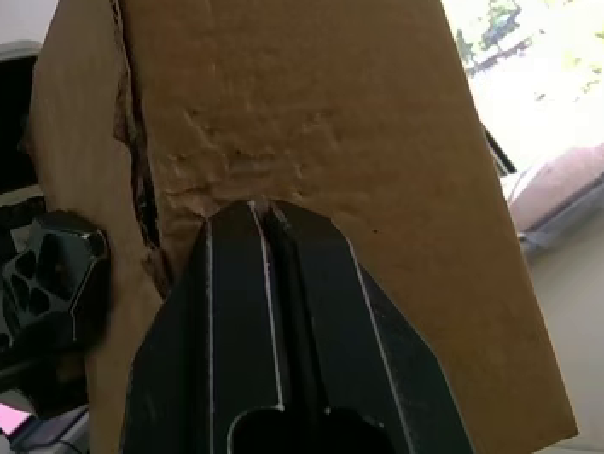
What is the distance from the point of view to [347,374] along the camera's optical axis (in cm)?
6.6

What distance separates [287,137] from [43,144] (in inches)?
3.60

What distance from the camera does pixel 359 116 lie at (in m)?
0.119

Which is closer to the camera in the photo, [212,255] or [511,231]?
[212,255]

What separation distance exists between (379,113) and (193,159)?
3.7 cm

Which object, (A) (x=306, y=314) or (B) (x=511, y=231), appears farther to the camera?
(B) (x=511, y=231)

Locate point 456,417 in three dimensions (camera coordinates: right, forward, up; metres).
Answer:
(0.014, 0.065, -0.017)

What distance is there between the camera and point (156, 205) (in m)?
0.102

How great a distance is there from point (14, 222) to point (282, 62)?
99 millimetres

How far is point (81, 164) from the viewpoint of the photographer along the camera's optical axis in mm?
130

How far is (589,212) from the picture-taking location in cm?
52.3

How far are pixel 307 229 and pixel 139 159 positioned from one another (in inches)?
1.22

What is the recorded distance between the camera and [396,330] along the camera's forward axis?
0.234ft

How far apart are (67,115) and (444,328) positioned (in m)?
0.086

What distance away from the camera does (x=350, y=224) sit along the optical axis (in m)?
0.112

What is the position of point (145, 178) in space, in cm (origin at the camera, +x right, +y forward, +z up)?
(-2.5, 10.4, 0.8)

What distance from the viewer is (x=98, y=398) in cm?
14.3

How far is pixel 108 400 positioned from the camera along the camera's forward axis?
0.438 feet

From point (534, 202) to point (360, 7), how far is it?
43.7 centimetres

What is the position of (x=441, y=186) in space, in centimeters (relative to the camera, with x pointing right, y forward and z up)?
(2.5, 12.5, 0.7)
